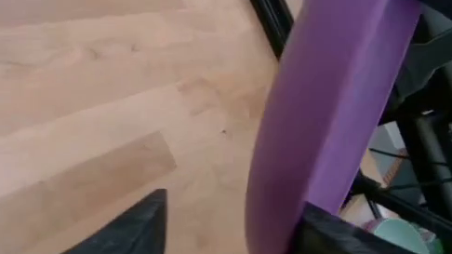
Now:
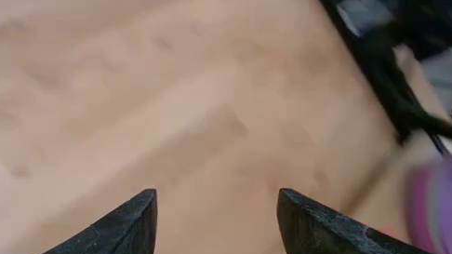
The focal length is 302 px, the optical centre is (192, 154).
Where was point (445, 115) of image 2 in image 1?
[380, 178]
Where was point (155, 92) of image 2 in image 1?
[72, 104]
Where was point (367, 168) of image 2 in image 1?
hidden
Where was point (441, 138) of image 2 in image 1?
[378, 206]
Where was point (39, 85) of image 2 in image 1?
out of view
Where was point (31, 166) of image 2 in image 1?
out of view
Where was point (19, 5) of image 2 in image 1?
out of view
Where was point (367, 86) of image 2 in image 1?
hidden
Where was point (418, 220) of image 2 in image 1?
out of view
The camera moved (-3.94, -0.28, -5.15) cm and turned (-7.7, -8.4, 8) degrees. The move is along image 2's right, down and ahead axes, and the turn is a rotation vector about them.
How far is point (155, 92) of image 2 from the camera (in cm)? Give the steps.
Same point in image 1: (72, 104)
Lens distortion: small
With the camera's turn undone = (72, 104) rotated by (7.7, 8.4, -8) degrees = (110, 79)
Shift in x = 110 - 155 = -45 px
Pixels from centre = 110 - 192 = -82 px
Depth = (focal length * move right - pixels from centre * move ahead) / shift = (302 * (-3.94) - (-82) * (-5.15)) / (-45) = (-1189.88 - 422.3) / (-45) = -1612.18 / (-45) = 35.8 cm
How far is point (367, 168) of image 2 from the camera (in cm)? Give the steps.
Same point in image 1: hidden, so can't triangulate
Estimated depth ~ 48.6 cm
